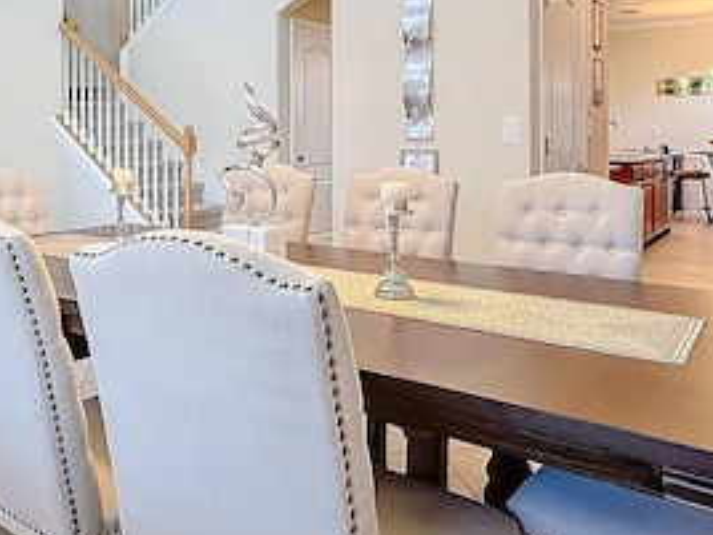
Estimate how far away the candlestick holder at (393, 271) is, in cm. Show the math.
Edges: (387, 210), (400, 300)
True span: about 23.1 cm
Span in pixels = sqrt((400 - 387)^2 + (300 - 210)^2) = 91 px
Focal length: about 760 px
Depth = focal length * true span / span in pixels = 760 * 23.1 / 91 = 192.9 cm
